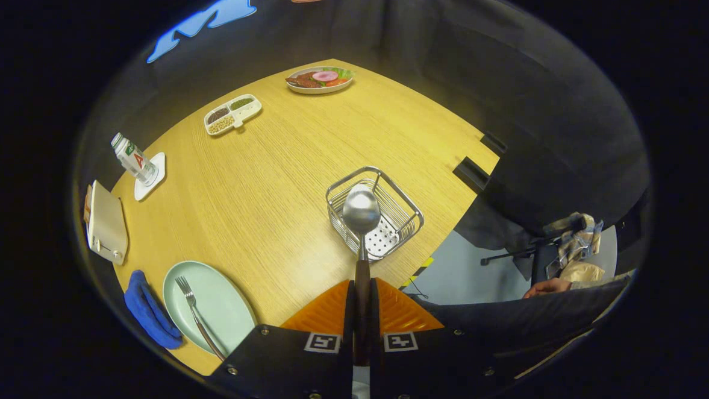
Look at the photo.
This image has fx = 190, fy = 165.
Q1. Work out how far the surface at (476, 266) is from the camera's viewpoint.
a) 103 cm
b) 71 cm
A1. a

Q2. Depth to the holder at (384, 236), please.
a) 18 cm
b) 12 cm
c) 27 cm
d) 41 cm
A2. c

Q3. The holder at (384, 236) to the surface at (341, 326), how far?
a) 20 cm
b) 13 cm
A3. a

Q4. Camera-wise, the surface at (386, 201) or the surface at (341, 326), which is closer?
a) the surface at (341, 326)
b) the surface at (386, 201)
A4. a

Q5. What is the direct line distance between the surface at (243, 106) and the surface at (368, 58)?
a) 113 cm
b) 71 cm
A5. b

